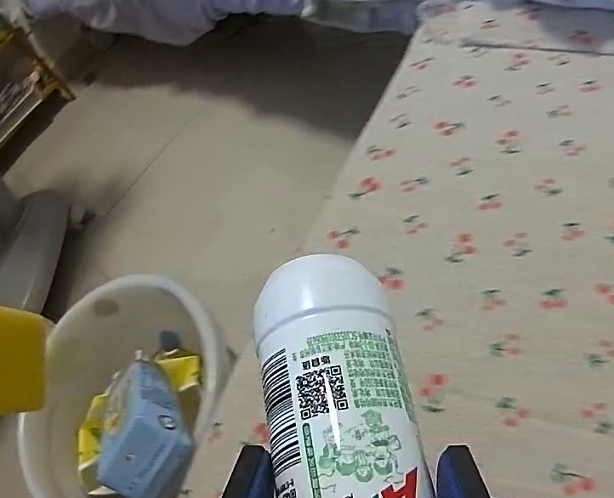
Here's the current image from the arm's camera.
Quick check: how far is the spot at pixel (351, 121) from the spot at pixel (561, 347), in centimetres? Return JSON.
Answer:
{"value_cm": 69.1}
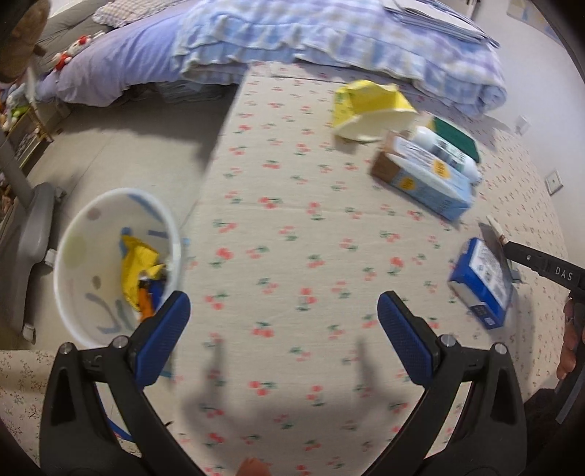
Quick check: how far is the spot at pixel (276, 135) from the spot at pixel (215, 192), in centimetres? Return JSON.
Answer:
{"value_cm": 10.0}
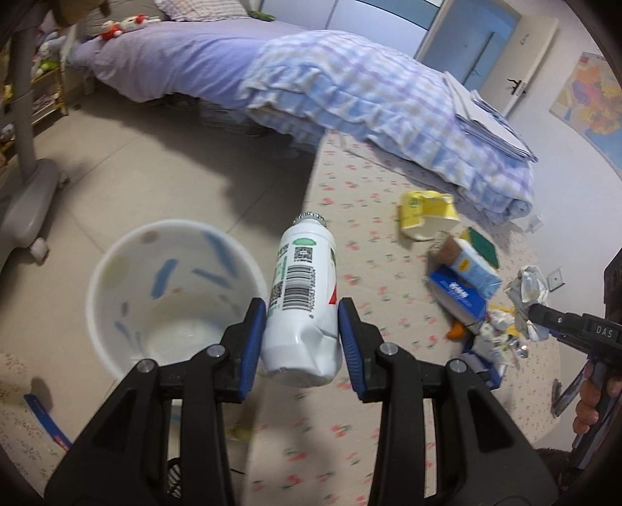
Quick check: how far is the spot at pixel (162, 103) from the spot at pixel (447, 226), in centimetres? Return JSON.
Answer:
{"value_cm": 120.2}
